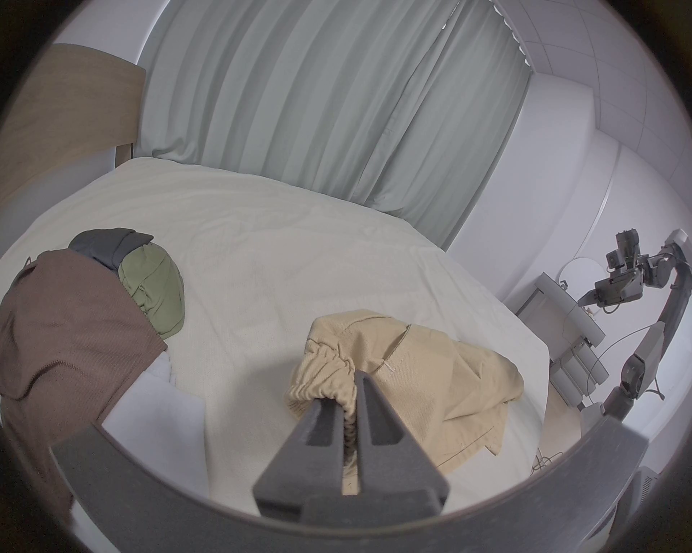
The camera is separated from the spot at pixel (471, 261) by 69.4 in.
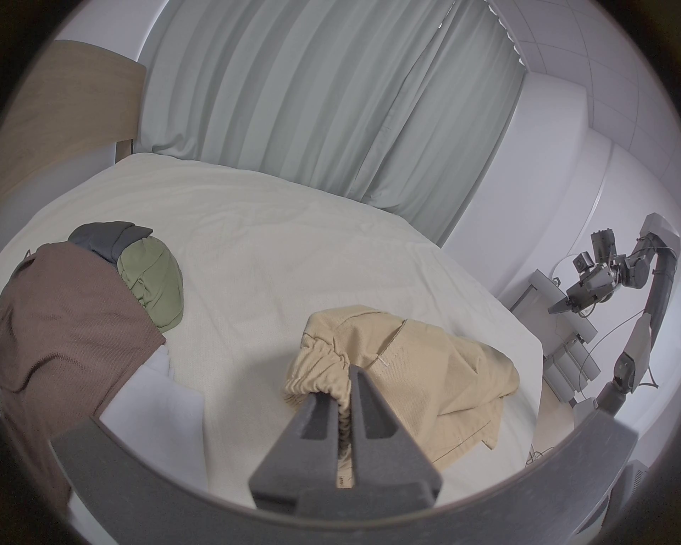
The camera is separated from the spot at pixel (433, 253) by 38.6 in.
